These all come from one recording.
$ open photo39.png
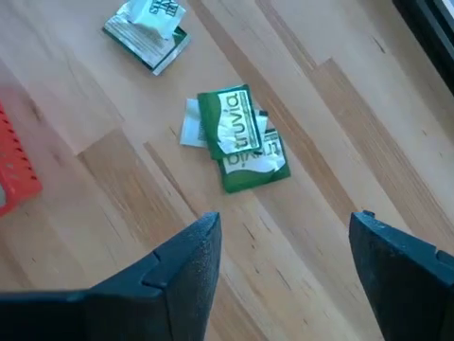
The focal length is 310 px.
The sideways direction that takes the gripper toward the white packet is left.
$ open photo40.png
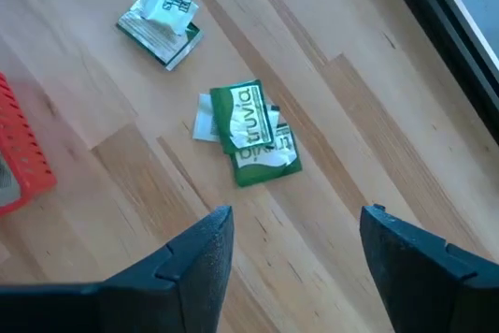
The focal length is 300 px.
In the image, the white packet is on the left.
